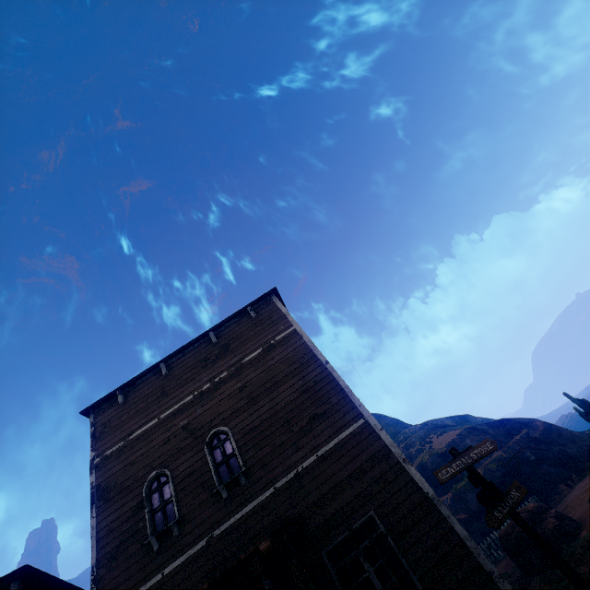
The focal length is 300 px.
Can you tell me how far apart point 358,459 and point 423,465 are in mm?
25072

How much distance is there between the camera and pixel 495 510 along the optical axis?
6.00 meters

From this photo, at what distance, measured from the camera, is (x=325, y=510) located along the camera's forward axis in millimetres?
6883

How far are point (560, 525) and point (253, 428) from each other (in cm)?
1166

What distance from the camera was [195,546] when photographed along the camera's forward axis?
23.5 feet

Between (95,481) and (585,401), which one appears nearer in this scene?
(95,481)

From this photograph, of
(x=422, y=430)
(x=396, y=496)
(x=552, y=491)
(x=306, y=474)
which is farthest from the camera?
(x=422, y=430)

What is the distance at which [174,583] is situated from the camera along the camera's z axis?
22.4ft

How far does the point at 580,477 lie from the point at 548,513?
9882 mm

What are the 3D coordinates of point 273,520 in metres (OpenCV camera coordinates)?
(-0.52, 5.39, 7.05)

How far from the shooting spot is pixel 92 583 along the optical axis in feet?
23.9

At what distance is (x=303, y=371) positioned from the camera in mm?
9430

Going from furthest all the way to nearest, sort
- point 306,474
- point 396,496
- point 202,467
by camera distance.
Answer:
point 202,467
point 306,474
point 396,496

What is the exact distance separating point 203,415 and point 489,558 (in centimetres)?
1750

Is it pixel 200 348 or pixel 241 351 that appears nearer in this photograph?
pixel 241 351

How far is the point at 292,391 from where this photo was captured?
9.09 meters

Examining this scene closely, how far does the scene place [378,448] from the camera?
291 inches

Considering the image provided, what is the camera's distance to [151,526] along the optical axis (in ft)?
25.5

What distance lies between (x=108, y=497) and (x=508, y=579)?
1590cm

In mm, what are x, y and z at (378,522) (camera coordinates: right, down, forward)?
(1823, 4965, 6445)

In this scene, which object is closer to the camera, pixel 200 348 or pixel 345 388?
pixel 345 388

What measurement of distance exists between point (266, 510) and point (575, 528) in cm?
1192

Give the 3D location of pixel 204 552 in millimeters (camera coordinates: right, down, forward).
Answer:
(-2170, 6158, 7051)
